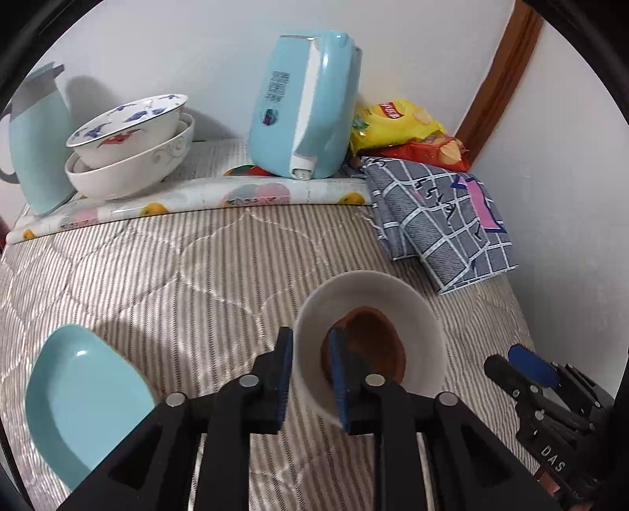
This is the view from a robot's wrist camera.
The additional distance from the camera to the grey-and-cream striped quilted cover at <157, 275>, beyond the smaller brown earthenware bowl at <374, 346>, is 3.1 cm.
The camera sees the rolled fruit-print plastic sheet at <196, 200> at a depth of 24.2 cm.
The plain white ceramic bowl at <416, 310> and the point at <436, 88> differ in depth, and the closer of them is the plain white ceramic bowl at <416, 310>.
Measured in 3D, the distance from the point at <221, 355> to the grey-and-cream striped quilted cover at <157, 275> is 10.5 cm.
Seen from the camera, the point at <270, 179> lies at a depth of 27.3 cm.
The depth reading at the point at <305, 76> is 19.9 cm.
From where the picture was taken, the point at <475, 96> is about 35.3 cm away.
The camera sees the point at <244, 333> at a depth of 19.9 cm.
